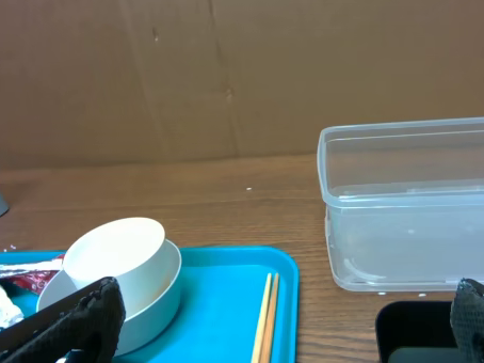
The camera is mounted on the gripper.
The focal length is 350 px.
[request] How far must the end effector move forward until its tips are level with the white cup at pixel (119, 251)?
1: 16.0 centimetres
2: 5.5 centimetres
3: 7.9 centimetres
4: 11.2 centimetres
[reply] 1: 16.0 centimetres
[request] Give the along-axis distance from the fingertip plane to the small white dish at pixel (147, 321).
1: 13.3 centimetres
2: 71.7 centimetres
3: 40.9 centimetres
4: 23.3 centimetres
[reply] 1: 13.3 centimetres
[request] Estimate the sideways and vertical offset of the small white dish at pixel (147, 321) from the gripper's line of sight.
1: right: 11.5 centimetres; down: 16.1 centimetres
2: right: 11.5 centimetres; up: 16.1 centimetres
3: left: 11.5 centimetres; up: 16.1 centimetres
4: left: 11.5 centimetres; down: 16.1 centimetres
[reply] 4: left: 11.5 centimetres; down: 16.1 centimetres
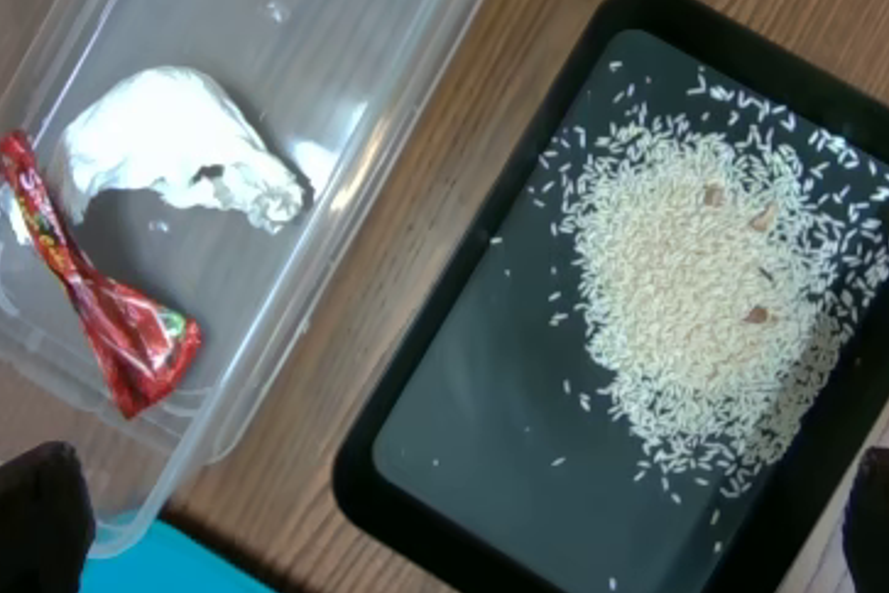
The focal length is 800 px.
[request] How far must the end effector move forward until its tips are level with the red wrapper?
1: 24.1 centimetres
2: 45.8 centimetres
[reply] 1: 24.1 centimetres
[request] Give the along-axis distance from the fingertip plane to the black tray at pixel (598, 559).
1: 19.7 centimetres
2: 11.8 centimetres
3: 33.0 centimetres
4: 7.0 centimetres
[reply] 1: 19.7 centimetres
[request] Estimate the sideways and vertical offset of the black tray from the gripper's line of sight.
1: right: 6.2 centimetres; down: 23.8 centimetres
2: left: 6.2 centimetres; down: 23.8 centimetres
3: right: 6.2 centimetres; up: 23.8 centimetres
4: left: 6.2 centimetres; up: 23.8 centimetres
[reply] 1: right: 6.2 centimetres; down: 23.8 centimetres
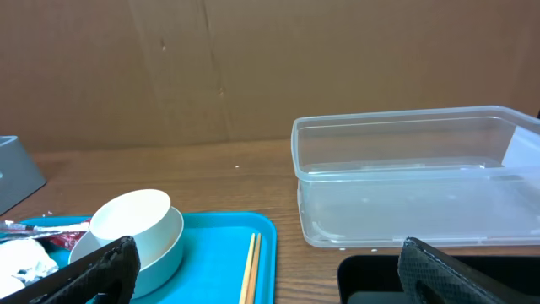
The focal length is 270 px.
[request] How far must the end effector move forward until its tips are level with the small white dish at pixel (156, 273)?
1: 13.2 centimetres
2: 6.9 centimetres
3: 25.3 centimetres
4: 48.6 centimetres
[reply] 1: 13.2 centimetres
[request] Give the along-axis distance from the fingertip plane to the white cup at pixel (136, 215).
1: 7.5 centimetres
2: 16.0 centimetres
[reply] 2: 16.0 centimetres
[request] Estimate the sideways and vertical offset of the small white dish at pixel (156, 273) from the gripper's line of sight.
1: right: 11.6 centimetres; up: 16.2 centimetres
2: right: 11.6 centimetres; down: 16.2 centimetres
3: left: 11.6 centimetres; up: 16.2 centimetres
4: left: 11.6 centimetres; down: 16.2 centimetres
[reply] 4: left: 11.6 centimetres; down: 16.2 centimetres
